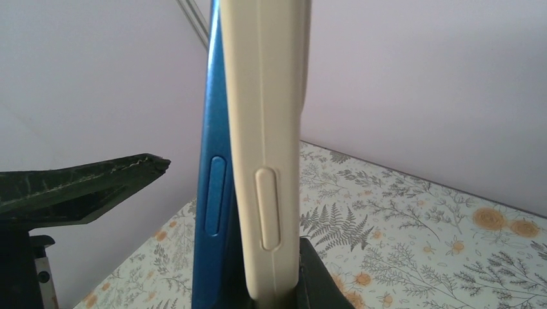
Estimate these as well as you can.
For this image, determine the depth of point <325, 61>. Report lengths in mm. Tell me briefly.

I'd say 491 millimetres.

Looking at this photo, what's the depth of point <89, 148>? Report lengths in mm. Tell me briefly.

Approximately 642 millimetres.

Kindly provide the distance between point <86, 62> and point <304, 13>. Report lengths in mm. Tell me briefly.

About 719 millimetres.

